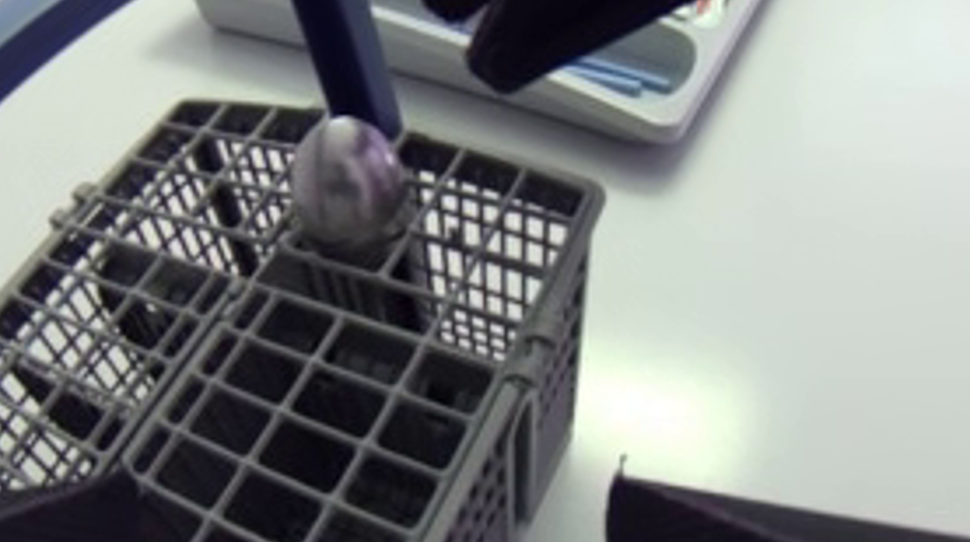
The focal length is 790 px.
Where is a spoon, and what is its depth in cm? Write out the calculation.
Location: (351, 176)
Endpoints: (351, 117), (351, 250)
Span in the image = 250 − 117 = 133 px
Real span ≈ 3.3 cm
Depth = focal length × real span ÷ span in the image = 790 × 3.3 ÷ 133 = 19.6 cm
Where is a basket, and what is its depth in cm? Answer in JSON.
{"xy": [243, 494], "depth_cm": 17.0}
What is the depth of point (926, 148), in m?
0.359
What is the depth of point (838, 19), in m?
0.443
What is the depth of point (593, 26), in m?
0.124
